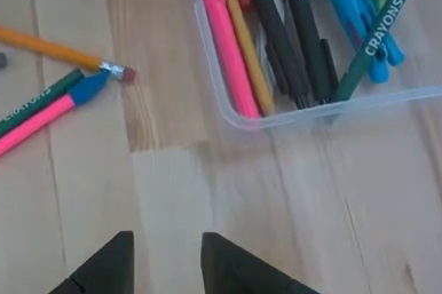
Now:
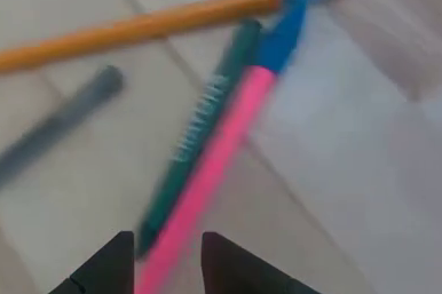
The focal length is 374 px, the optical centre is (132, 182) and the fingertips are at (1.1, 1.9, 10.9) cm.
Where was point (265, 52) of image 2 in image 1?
[74, 89]
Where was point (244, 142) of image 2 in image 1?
[45, 128]
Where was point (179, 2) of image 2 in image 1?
[57, 41]
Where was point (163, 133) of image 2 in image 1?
[9, 103]
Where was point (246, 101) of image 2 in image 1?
[55, 109]
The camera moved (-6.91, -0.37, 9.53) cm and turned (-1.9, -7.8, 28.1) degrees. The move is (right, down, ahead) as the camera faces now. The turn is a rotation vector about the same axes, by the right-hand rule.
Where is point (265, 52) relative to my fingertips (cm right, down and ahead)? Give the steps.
Match in image 1: (74, 89)
Lens distortion: small
With the camera's turn undone = (74, 89) rotated by (1.9, 7.8, -28.1) degrees = (84, 104)
Parallax in x = 84 - 265 = -181 px
Pixels from centre = 84 - 132 = -48 px
Depth = (focal length * move right - pixels from centre * move ahead) / parallax = (374 * (-6.91) - (-48) * 9.53) / (-181) = (-2584.34 - (-457.44)) / (-181) = -2126.9 / (-181) = 11.8 cm
Right of the camera = (x - centre x) * depth / focal length = (265 - 132) * 11.8 / 374 = 4.2 cm
Down from the camera = (y - centre y) * depth / focal length = (52 - 182) * 11.8 / 374 = -4.1 cm
From the fingertips = (right, down, depth) - fingertips = (4.2, -4.1, 11.8) - (1.1, 1.9, 10.9) = (3.1, -6.0, 0.9) cm
Between the fingers? no
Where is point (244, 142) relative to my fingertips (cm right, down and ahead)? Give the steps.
Match in image 1: (45, 128)
Lens distortion: small
With the camera's turn undone = (45, 128) rotated by (1.9, 7.8, -28.1) degrees = (78, 152)
Parallax in x = 78 - 244 = -166 px
Pixels from centre = 78 - 132 = -54 px
Depth = (focal length * move right - pixels from centre * move ahead) / parallax = (374 * (-6.91) - (-54) * 9.53) / (-166) = (-2584.34 - (-514.62)) / (-166) = -2069.72 / (-166) = 12.5 cm
Right of the camera = (x - centre x) * depth / focal length = (244 - 132) * 12.5 / 374 = 3.7 cm
Down from the camera = (y - centre y) * depth / focal length = (142 - 182) * 12.5 / 374 = -1.3 cm
From the fingertips = (right, down, depth) - fingertips = (3.7, -1.3, 12.5) - (1.1, 1.9, 10.9) = (2.6, -3.2, 1.6) cm
Between the fingers? no
